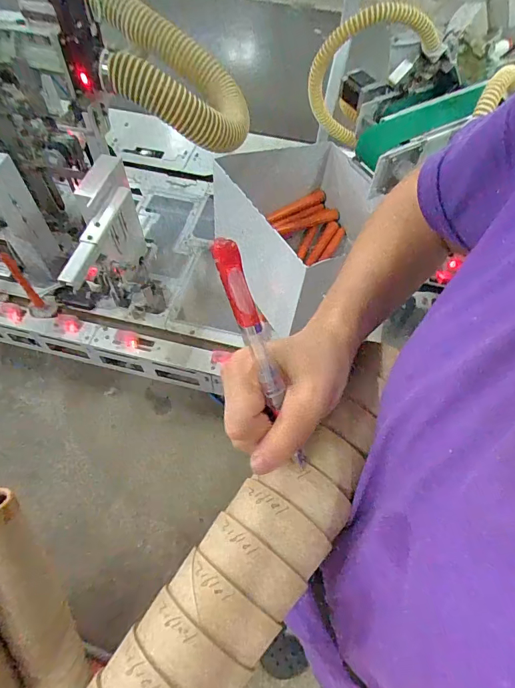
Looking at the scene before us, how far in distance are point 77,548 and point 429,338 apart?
1245mm

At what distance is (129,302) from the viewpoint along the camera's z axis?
1.15 m

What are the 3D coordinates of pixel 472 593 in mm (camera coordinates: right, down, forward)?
(88, 102, 169)

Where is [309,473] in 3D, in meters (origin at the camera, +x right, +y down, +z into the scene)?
(0.033, 0.083, 0.266)

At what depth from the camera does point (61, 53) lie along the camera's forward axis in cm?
99.2

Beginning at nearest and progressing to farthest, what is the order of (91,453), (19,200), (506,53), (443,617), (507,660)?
(507,660)
(443,617)
(506,53)
(19,200)
(91,453)

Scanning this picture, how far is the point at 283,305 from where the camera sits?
4.545 feet

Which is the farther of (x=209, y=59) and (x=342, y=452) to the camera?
(x=209, y=59)

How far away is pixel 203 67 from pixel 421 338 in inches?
49.01

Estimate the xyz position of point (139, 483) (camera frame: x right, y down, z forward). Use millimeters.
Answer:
(-351, 414, 1233)

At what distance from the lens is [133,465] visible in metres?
1.27

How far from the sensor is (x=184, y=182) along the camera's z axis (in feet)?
4.83

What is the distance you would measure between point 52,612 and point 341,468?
0.43 meters

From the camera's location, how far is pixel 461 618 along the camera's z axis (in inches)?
6.72

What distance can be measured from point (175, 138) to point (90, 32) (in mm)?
572

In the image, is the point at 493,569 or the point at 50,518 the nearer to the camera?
the point at 493,569

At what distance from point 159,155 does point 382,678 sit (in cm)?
171.7

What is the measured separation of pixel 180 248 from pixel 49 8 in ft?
2.25

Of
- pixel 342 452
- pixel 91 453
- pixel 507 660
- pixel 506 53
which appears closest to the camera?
pixel 507 660

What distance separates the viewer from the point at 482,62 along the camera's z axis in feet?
2.53

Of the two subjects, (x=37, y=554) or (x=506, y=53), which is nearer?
(x=37, y=554)

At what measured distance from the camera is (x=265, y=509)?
25.7 cm

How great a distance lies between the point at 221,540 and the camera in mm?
254
